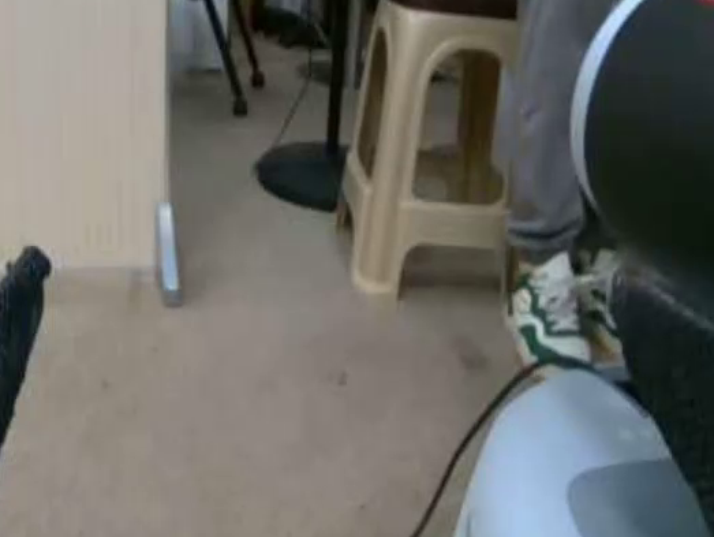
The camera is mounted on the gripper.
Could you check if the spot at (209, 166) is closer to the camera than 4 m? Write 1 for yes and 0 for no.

1

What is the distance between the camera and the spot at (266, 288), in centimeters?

129.1 cm

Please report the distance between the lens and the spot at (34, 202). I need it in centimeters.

117.1 cm

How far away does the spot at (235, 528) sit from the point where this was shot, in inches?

31.1 in

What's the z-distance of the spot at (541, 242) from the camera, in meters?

1.209 m

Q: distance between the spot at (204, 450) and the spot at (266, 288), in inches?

16.9 in

